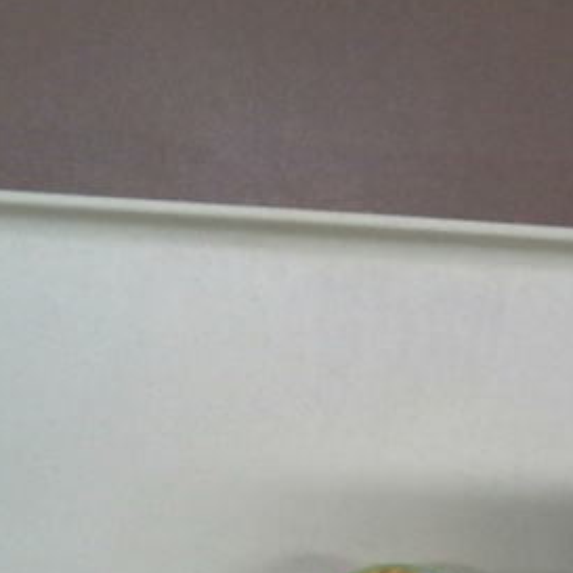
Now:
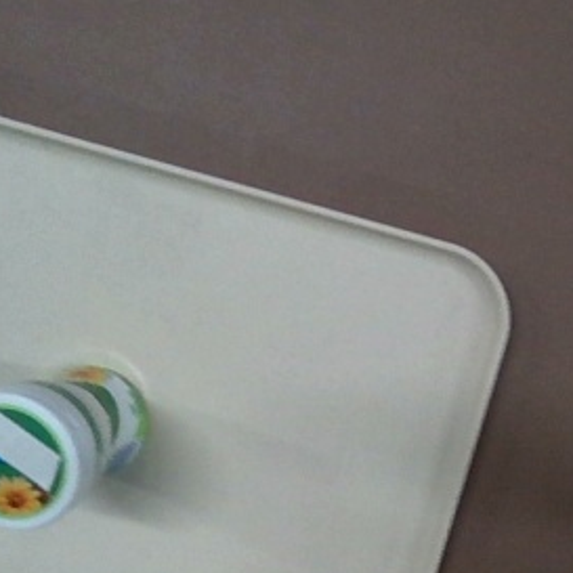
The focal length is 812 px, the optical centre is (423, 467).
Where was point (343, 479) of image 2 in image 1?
out of view
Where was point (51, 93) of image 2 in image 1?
[237, 155]
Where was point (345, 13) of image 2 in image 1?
out of view
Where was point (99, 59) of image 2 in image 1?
[307, 87]
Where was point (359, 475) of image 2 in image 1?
out of view
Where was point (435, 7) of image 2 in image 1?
out of view
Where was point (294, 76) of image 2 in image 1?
out of view
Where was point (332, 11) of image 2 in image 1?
out of view
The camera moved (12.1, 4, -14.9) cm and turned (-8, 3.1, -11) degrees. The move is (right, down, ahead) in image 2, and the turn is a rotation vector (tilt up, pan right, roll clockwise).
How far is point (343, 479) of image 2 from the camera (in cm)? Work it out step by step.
In image 1: out of view, so can't triangulate
Depth ≈ 39.3 cm
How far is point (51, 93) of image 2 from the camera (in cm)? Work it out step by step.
In image 1: (237, 155)
Lens distortion: small
Corrected for the turn = (237, 155) rotated by (8, -3.1, 11) degrees = (255, -26)
Shift in x = 255 - 51 = 204 px
Pixels from centre = 255 - 423 = -168 px
Depth = (focal length * move right - pixels from centre * move ahead) / shift = (812 * 12.1 - (-168) * (-14.9)) / 204 = (9825.2 - 2503.2) / 204 = 7322 / 204 = 35.9 cm
